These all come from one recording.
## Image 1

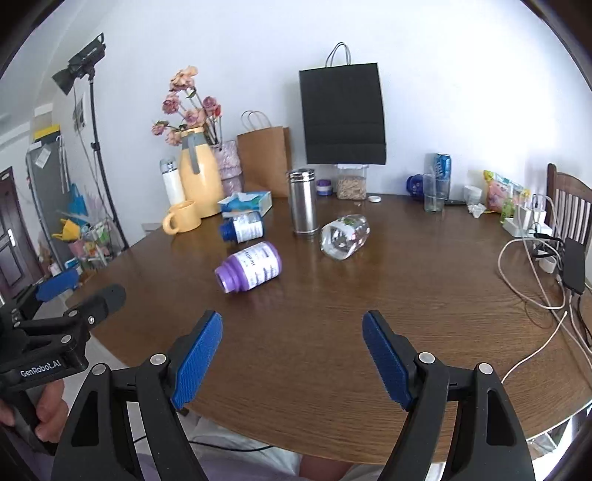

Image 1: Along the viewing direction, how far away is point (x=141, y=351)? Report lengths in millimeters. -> 260 mm.
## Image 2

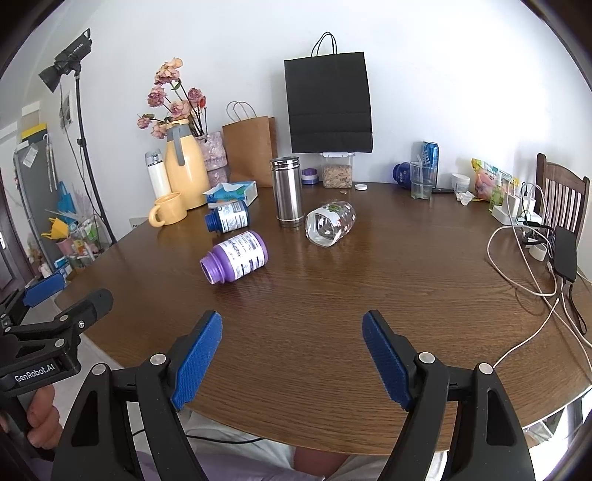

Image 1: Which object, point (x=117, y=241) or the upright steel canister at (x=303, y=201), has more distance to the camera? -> Point (x=117, y=241).
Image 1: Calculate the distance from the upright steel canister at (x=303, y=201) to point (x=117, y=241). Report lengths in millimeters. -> 1915 mm.
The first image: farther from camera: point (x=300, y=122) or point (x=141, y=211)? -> Point (x=141, y=211).
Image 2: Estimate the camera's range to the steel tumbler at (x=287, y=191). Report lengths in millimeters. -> 466 mm.
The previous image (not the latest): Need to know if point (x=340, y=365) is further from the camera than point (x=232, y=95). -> Nope.
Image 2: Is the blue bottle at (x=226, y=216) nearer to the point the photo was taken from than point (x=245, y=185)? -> Yep.
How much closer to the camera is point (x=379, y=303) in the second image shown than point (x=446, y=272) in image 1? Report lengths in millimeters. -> 55 mm.
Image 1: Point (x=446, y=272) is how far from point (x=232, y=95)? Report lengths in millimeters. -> 927 mm.
